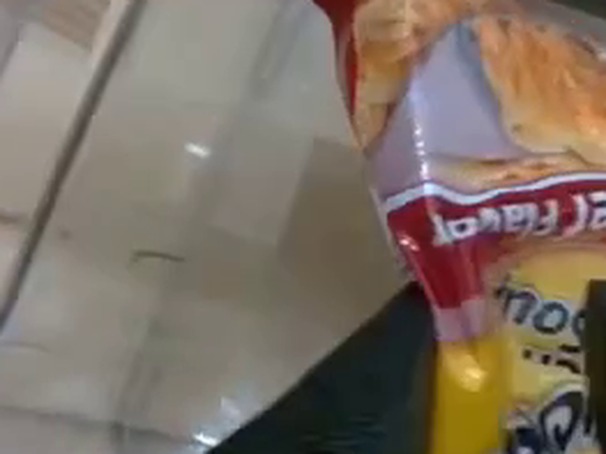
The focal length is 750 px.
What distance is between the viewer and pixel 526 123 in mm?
109

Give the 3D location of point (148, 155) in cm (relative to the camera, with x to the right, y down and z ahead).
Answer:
(-3.5, -1.7, 18.9)

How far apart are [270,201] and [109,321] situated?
46 mm

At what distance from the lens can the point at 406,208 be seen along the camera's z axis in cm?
10.2

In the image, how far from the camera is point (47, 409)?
0.188 meters

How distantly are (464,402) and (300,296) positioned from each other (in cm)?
8.8

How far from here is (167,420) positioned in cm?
18.6

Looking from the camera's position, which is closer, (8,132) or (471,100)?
(471,100)

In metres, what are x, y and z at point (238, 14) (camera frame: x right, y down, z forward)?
(-0.015, -0.053, 0.190)

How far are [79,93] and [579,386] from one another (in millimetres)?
137

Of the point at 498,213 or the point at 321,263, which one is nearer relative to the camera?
the point at 498,213

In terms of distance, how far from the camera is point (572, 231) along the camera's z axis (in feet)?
0.360

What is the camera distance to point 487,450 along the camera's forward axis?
4.02 inches

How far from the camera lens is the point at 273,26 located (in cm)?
19.0

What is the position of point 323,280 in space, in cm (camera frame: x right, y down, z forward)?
(0.6, 1.3, 18.7)

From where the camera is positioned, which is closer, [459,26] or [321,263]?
[459,26]

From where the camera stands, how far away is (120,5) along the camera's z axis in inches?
7.54

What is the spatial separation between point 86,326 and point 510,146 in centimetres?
11.8

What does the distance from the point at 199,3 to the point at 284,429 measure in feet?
0.478

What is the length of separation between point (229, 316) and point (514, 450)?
0.313ft

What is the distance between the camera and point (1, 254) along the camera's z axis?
18.9cm
